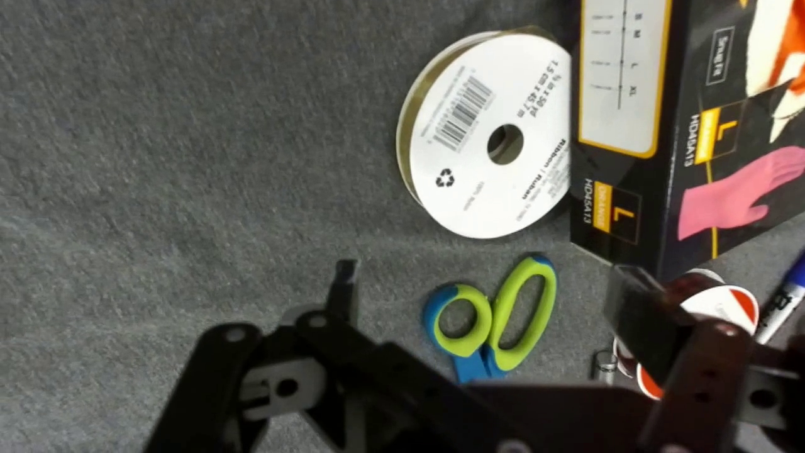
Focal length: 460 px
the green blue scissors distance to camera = 11.5 in
